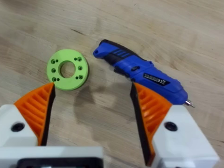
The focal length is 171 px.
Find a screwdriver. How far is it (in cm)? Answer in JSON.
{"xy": [142, 75], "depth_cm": 32.4}
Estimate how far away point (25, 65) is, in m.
0.383
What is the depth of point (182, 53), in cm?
35.7
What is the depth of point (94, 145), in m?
0.359
